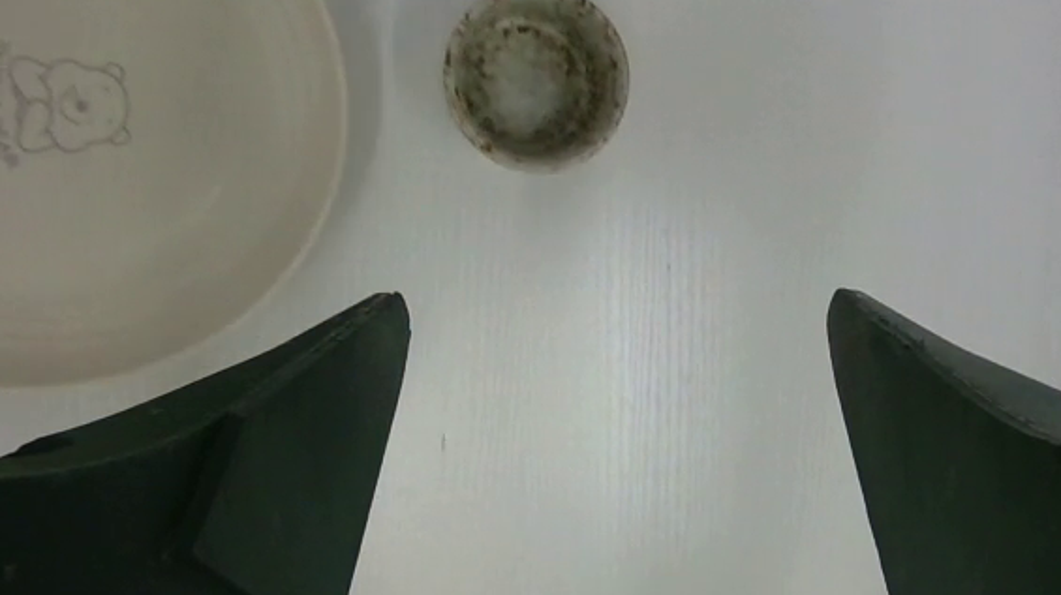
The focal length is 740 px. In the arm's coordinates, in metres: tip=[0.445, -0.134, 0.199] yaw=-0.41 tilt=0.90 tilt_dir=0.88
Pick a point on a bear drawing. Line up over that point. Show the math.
Bear drawing: pixel (72, 104)
Going straight down, the gripper lands at: (485, 253)
Error right in the picture ≈ -0.151 m
Error up in the picture ≈ 0.058 m
Picture right, in the arm's axes = (cos(yaw), sin(yaw)) = (cos(-0.41), sin(-0.41)) = (0.917, -0.399)
Picture up, in the arm's axes = (-sin(yaw), cos(yaw)) = (0.399, 0.917)
Move = error right × picture right + error up × picture up = -0.151 × (0.917, -0.399) + 0.058 × (0.399, 0.917) = (-0.115, 0.113) m
Goal = tip + move = (0.445, -0.134) + (-0.115, 0.113) = (0.330, -0.021) m
Distance to move = √((-0.115)² + 0.113²) = 0.161 m
Already lined up (within 0.02 m)? 0.161 ≥ 0.02, so no
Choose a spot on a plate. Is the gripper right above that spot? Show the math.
Plate: pixel (173, 85)
Going straight down, the gripper lands at: (485, 253)
Error right in the picture ≈ -0.117 m
Error up in the picture ≈ 0.066 m
Picture right, in the arm's axes = (cos(yaw), sin(yaw)) = (cos(-0.41), sin(-0.41)) = (0.917, -0.399)
Picture up, in the arm's axes = (-sin(yaw), cos(yaw)) = (0.399, 0.917)
Move = error right × picture right + error up × picture up = -0.117 × (0.917, -0.399) + 0.066 × (0.399, 0.917) = (-0.081, 0.107) m
Goal = tip + move = (0.445, -0.134) + (-0.081, 0.107) = (0.364, -0.027) m
Distance to move = √((-0.081)² + 0.107²) = 0.134 m
Lined up (within 0.02 m)? 0.134 ≥ 0.02, so no
